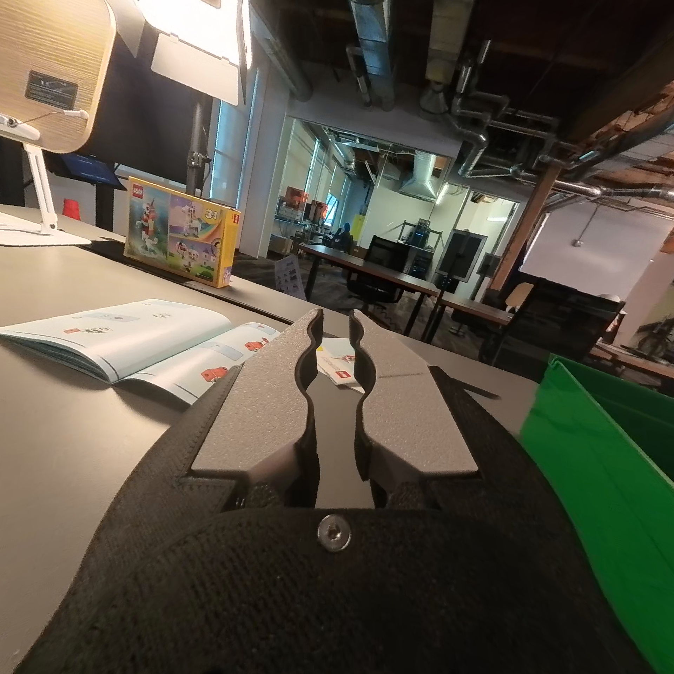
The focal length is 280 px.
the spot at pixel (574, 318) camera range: 5 feet
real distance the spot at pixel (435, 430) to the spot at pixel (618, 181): 22 feet
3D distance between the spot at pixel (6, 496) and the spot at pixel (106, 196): 7 feet
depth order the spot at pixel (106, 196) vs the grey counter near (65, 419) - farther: The spot at pixel (106, 196)
